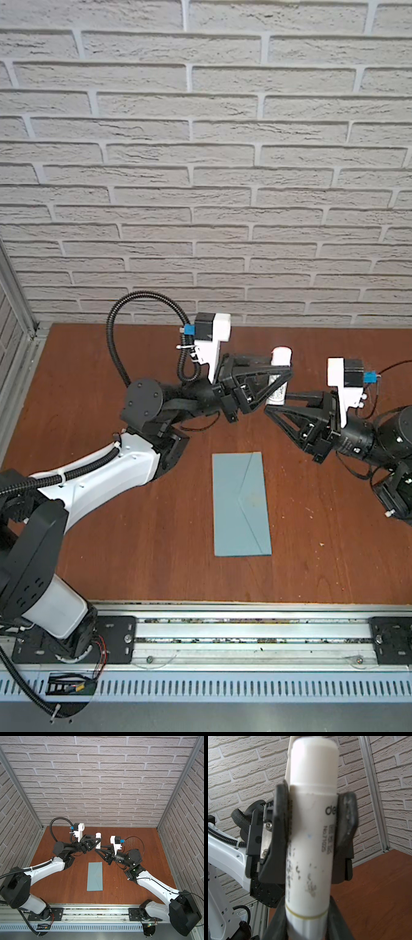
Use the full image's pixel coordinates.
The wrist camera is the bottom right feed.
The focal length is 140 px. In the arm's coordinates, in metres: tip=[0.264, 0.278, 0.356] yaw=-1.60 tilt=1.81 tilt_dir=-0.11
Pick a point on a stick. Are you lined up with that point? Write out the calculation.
Stick: pixel (313, 831)
Spot straight below the gripper: (304, 904)
Error right in the picture ≈ 0.021 m
Error up in the picture ≈ -0.024 m (measured parallel to the ground, though from here the point appears above the landing spot)
Picture right, in the arm's axes = (cos(yaw), sin(yaw)) = (cos(-1.60), sin(-1.60)) = (-0.029, -1.000)
Picture up, in the arm's axes = (-sin(yaw), cos(yaw)) = (1.000, -0.029)
Move = error right × picture right + error up × picture up = 0.021 × (-0.029, -1.000) + (-0.024) × (1.000, -0.029) = (-0.025, -0.020) m
Target = tip + move = (0.264, 0.278) + (-0.025, -0.020) = (0.239, 0.258) m
Distance to move = √((-0.025)² + (-0.020)²) = 0.032 m
Lined up (within 0.02 m)? 0.032 ≥ 0.02, so no
